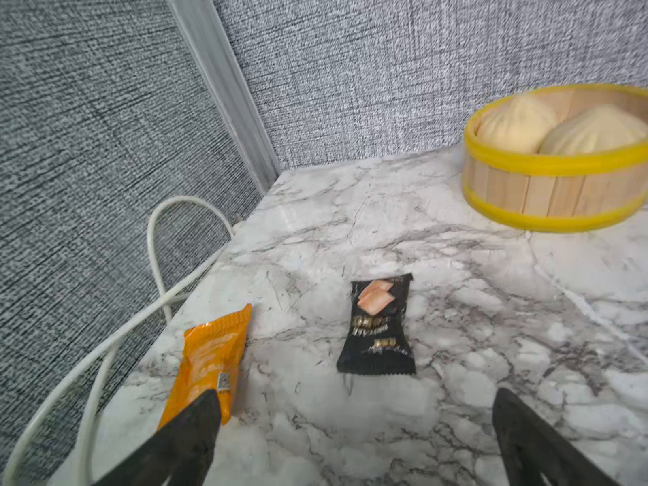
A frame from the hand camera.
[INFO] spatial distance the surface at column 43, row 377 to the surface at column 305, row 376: 249 mm
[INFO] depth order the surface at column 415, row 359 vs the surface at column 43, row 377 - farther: The surface at column 43, row 377
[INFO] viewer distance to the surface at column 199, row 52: 411 mm
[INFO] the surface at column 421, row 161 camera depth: 362 mm
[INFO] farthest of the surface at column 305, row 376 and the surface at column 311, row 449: The surface at column 305, row 376
